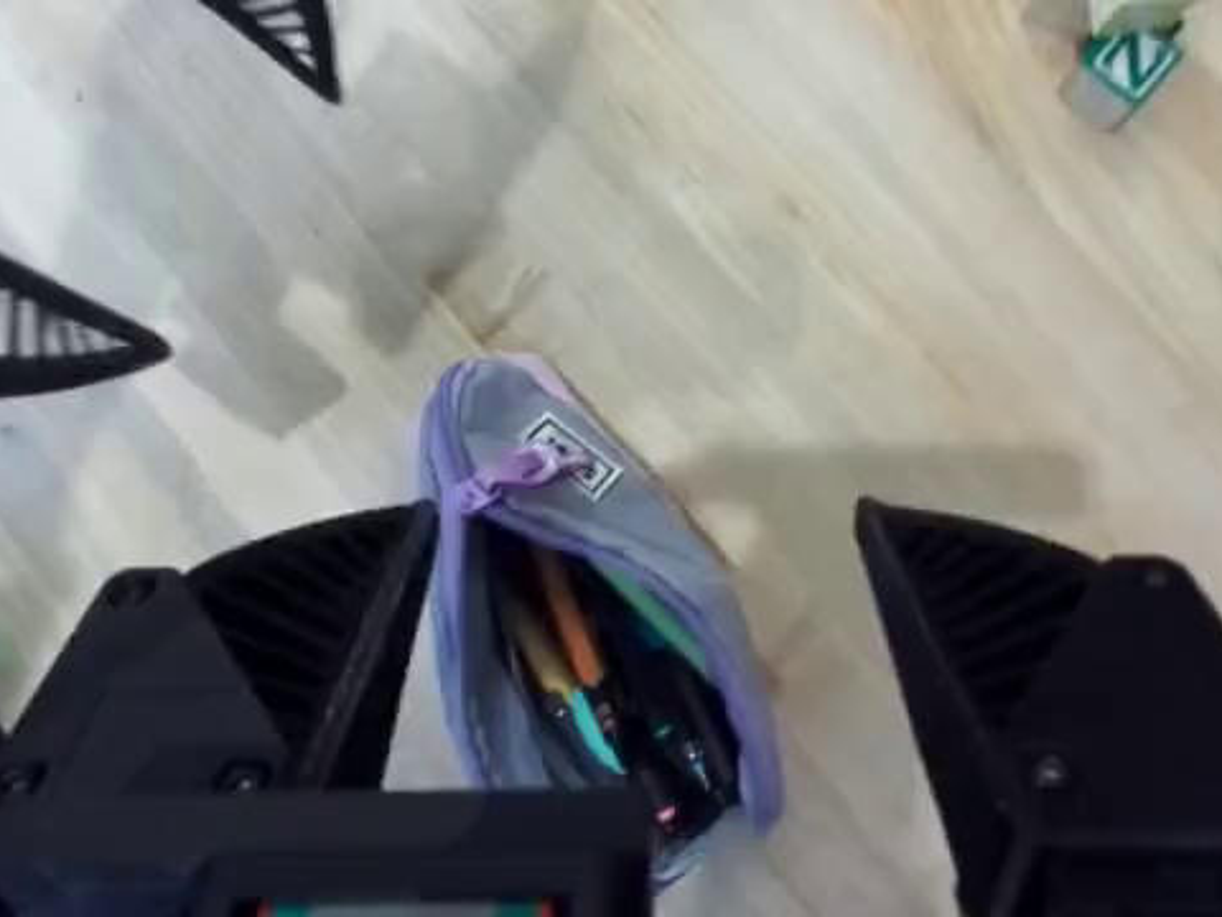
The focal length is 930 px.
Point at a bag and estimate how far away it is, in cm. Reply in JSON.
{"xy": [558, 526], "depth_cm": 32.3}
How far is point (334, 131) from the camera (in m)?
0.430
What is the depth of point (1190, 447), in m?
0.391
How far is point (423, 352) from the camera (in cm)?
42.2
